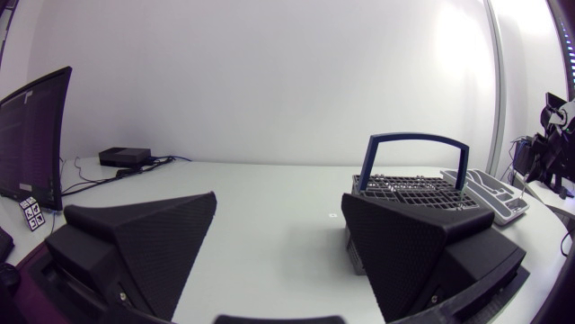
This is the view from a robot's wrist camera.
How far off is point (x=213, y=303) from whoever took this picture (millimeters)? Point (x=213, y=303) lies at roughly 199mm from the camera.
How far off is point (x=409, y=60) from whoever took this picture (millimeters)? Point (x=409, y=60) lies at roughly 717mm from the camera.
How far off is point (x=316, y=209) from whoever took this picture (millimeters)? Point (x=316, y=209) lies at roughly 471mm from the camera.
